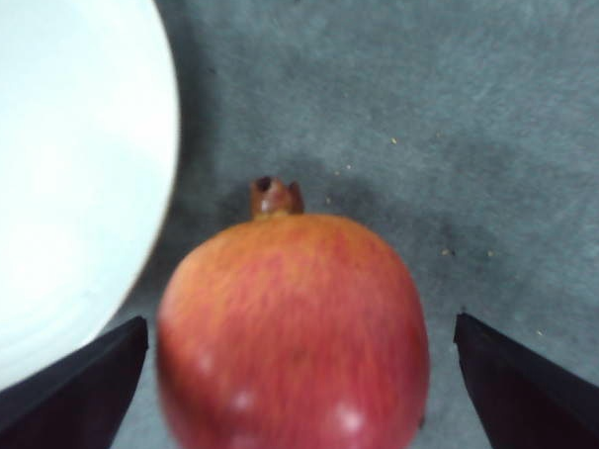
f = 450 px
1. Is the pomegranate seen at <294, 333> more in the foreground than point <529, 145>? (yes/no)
Yes.
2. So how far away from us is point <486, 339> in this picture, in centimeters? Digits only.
10.6
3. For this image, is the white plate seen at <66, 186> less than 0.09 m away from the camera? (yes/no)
No.
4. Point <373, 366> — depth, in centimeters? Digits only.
9.5
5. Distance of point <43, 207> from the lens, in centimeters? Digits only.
17.0
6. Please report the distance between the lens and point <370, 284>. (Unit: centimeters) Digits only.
10.4
